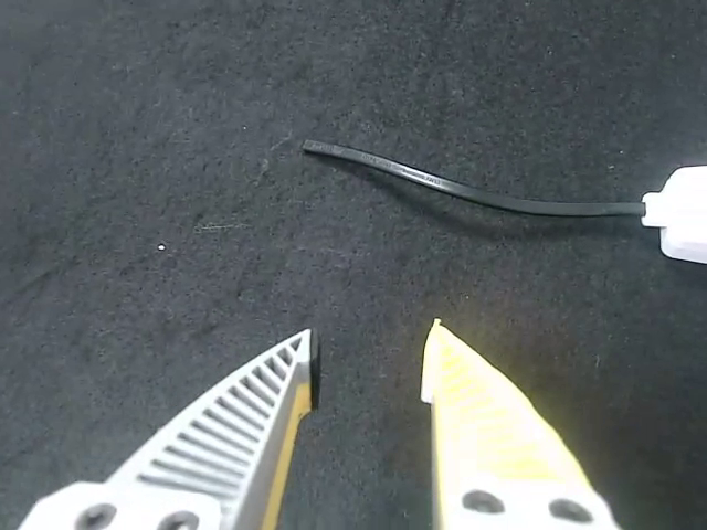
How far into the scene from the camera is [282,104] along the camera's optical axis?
21.4 centimetres

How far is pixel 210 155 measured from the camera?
209 mm

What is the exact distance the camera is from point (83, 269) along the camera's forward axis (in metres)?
0.20

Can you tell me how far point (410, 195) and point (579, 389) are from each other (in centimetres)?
8.9

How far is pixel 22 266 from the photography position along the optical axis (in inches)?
7.95

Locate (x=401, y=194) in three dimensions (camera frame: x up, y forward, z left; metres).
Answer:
(0.025, 0.195, -0.023)

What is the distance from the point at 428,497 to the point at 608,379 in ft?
0.23

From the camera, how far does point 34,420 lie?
0.18m

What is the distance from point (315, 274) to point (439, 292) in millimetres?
46

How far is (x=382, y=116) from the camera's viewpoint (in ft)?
0.68

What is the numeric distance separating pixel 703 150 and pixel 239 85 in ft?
0.61

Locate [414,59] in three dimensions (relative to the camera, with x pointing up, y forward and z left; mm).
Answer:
(85, 215, -31)

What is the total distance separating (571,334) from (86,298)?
17.8cm

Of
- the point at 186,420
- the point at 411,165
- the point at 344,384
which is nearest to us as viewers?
the point at 186,420

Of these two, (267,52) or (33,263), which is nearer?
(33,263)

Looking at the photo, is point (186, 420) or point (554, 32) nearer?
point (186, 420)

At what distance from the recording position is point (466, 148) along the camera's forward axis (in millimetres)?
199

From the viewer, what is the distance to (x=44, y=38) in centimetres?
23.9

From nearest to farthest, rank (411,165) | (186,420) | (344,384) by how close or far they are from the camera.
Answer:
(186,420) < (344,384) < (411,165)

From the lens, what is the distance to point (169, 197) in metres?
0.20

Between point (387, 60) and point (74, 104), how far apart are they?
5.49 inches

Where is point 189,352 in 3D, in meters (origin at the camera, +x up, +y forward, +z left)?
(-0.034, 0.184, 0.056)

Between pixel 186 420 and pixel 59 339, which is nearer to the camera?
pixel 186 420
